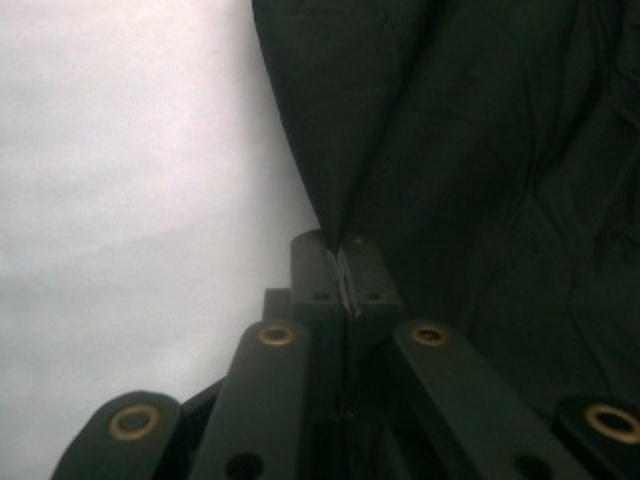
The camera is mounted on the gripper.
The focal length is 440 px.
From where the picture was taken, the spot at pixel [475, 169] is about 15.0 cm away.
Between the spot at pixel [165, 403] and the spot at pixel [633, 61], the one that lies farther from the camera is the spot at pixel [633, 61].
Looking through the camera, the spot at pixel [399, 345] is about 6.9 cm away.
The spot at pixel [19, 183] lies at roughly 11.0 cm from the camera.
